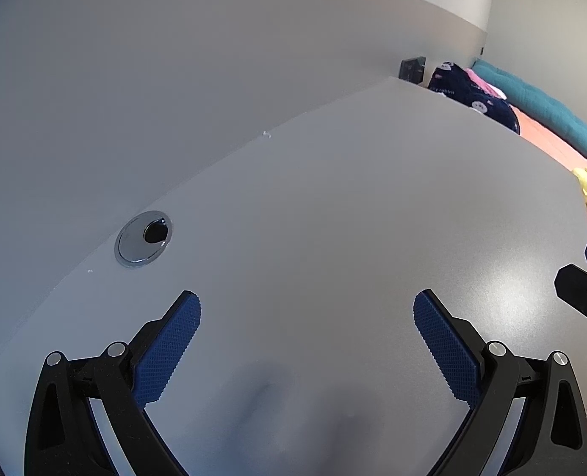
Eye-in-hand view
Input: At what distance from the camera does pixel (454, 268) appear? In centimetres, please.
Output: 19.0
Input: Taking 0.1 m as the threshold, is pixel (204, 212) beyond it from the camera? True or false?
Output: True.
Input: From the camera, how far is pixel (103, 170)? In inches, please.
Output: 7.2
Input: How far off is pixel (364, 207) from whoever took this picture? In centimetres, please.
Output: 23.4
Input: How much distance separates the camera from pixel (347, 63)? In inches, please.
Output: 13.8
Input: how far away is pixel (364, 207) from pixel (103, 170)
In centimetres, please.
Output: 24.3
